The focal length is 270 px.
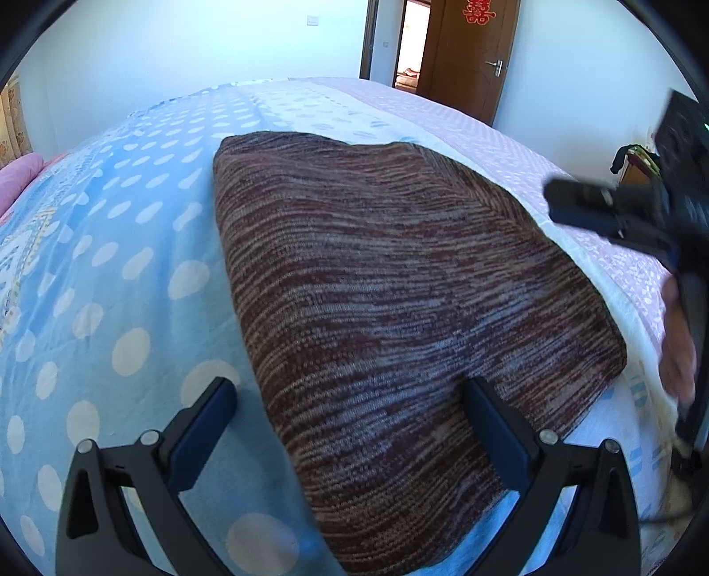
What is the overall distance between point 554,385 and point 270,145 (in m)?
0.24

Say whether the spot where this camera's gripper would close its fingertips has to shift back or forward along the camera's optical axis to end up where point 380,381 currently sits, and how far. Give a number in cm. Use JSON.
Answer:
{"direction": "back", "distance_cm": 4.5}

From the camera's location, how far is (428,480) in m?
0.08

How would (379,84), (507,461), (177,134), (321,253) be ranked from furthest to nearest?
(379,84) → (177,134) → (321,253) → (507,461)

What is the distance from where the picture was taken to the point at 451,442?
0.09 metres

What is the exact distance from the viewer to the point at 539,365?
4.21 inches

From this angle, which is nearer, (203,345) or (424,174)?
(203,345)

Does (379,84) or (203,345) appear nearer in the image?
(203,345)

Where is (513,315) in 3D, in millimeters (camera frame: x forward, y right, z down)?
(119, 85, 7)

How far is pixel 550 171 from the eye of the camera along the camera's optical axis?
382 mm

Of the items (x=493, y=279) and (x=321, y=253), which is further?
(x=493, y=279)

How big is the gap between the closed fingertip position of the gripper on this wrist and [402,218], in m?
0.09

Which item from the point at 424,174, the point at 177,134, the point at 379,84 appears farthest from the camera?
the point at 379,84

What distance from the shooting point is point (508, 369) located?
0.347ft

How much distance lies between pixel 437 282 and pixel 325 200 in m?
0.07

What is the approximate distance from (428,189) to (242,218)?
0.404 ft

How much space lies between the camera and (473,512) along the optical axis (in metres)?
0.07

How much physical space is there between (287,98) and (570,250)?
598 millimetres

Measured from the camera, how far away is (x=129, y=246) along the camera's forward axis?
0.16 m

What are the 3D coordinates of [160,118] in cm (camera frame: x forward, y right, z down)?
(43.8, -46.4, -45.7)

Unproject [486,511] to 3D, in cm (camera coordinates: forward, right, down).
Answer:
(6.9, 5.3, 7.9)

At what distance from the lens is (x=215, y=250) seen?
160 millimetres

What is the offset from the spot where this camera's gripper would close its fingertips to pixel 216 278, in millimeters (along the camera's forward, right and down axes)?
(16, -77, -48)

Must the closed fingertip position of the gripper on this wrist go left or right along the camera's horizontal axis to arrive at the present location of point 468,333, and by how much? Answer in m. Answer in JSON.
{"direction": "right", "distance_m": 0.054}

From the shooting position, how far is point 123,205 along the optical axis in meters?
0.20

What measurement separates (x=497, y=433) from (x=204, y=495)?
0.374 feet

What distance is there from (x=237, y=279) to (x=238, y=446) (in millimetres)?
70
